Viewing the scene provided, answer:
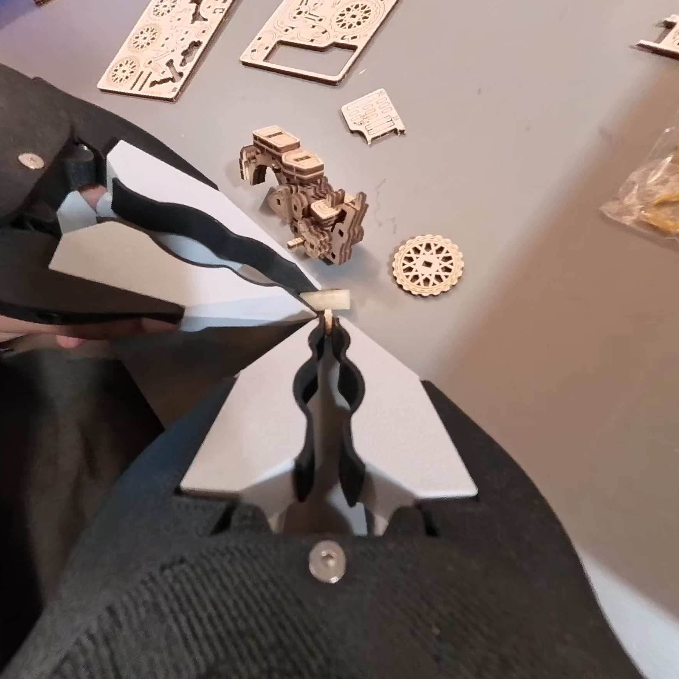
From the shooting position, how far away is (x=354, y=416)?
0.081 meters

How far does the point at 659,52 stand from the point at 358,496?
259 millimetres

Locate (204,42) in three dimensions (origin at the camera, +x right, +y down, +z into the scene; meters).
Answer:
(-0.107, -0.234, 0.248)

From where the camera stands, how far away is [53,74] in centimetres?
29.0

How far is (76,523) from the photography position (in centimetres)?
13.8

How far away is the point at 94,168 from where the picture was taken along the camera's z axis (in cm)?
11.7

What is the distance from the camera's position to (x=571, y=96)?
0.172 m

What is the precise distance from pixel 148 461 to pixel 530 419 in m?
0.137

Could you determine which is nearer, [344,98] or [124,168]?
[124,168]

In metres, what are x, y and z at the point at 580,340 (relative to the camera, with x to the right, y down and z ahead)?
(0.102, 0.001, 0.136)

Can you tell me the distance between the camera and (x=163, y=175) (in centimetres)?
12.9

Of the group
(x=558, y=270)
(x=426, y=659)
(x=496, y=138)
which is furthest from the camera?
(x=496, y=138)

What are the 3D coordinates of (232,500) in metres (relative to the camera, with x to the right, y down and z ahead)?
(-0.022, 0.033, 0.062)

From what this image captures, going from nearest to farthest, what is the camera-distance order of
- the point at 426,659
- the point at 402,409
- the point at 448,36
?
the point at 426,659, the point at 402,409, the point at 448,36

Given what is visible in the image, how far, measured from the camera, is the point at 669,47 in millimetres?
165

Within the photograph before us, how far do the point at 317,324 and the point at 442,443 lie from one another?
0.219 feet

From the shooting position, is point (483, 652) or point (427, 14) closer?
point (483, 652)

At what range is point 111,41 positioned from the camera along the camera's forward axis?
0.933 ft

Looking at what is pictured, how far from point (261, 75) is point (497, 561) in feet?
0.986

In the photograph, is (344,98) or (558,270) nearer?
(558,270)

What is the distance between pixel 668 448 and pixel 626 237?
0.090 meters

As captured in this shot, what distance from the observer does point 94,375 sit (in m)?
0.176

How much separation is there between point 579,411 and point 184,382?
186 millimetres
